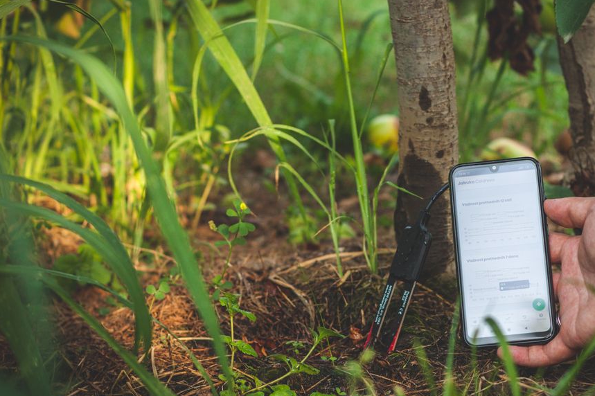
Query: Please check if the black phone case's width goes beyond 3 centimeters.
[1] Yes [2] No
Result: 1
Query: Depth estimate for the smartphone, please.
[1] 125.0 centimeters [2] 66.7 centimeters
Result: 2
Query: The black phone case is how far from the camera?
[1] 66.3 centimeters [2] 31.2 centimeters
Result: 1
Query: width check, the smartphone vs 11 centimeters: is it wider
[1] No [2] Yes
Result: 1
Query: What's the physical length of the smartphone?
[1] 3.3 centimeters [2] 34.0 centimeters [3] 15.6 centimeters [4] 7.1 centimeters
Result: 3
